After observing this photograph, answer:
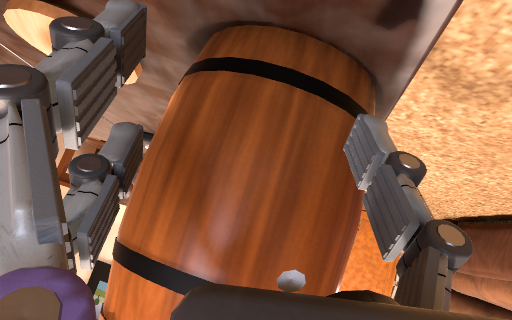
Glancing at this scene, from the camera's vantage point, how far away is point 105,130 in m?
0.831

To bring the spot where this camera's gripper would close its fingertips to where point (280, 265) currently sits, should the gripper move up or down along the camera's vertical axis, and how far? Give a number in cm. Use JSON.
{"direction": "down", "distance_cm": 6.9}

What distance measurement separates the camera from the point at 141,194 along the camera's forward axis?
22.3 cm

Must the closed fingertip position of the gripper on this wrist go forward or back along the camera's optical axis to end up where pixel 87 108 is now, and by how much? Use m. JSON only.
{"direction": "back", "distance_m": 0.057}

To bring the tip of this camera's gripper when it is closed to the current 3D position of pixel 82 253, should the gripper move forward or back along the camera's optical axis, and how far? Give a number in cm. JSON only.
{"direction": "back", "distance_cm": 3.1}

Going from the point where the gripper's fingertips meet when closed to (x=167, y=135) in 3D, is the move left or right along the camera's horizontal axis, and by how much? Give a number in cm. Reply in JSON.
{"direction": "left", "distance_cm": 5.3}

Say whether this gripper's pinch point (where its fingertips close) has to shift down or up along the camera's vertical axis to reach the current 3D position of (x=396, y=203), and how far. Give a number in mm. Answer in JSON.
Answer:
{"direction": "down", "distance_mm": 28}

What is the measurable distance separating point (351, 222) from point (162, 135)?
13.2cm

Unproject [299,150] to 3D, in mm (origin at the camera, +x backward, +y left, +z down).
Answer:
(-205, -24, -5)

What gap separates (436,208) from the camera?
8.176 ft

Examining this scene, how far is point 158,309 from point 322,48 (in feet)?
0.587

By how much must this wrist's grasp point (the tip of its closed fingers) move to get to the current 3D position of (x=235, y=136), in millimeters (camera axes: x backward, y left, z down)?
(-50, 9, 0)

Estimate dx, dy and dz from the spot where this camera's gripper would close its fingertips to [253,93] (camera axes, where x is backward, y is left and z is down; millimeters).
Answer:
(-57, -1, -25)

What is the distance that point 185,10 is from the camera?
24.6 centimetres

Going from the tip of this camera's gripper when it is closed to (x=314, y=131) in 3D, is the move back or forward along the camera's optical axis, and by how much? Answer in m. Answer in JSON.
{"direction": "forward", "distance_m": 0.056}

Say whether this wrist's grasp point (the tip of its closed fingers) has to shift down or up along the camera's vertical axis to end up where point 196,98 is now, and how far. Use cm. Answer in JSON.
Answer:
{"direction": "up", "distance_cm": 2.5}

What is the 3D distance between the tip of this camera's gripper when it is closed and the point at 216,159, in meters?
0.053

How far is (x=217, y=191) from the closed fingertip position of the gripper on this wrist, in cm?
5.6

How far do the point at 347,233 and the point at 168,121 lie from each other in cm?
13.4

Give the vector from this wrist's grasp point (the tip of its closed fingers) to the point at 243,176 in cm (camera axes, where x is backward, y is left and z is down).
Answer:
(-4.3, 0.4, 2.2)
